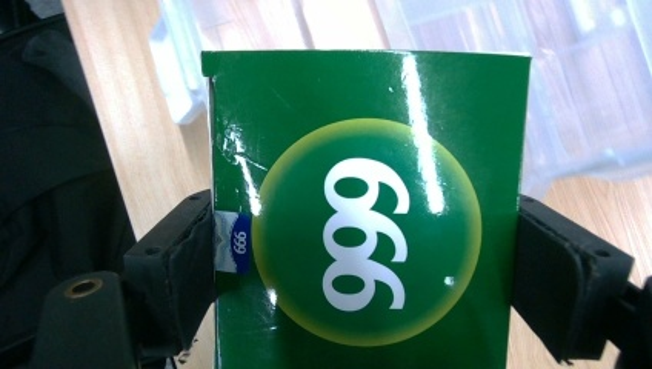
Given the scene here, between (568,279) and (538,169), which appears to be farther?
(538,169)

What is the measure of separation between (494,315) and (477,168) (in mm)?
37

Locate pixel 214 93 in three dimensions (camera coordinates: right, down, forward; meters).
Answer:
(-0.026, -0.021, 0.077)

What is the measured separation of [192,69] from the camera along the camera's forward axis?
0.20 meters

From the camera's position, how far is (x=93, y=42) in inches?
11.43

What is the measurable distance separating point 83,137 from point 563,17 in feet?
1.54

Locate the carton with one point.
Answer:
(362,154)

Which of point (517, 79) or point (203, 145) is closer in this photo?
point (517, 79)

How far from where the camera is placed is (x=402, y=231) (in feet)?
0.26

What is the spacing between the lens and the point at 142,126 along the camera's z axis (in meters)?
0.29

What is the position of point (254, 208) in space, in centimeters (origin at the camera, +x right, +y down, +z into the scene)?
(-1.7, 0.6, 8.0)

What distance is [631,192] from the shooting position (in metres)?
0.31

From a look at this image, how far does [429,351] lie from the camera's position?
0.08 metres

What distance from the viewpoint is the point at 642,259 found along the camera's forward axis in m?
0.31

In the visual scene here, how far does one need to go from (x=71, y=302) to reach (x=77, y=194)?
313 millimetres

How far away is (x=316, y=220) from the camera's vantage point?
79 millimetres

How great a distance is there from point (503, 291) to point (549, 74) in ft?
1.01
